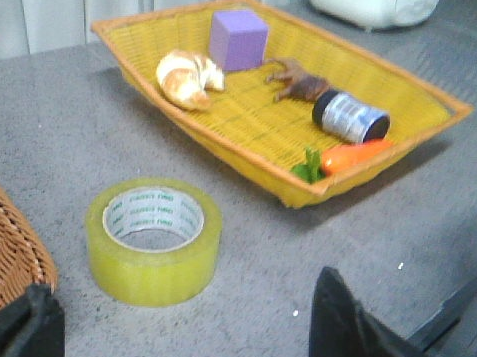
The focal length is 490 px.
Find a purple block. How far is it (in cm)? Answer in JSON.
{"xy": [239, 35], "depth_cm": 65.6}
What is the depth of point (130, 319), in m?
0.380
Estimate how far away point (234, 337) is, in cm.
37.3
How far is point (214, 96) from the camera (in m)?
0.647
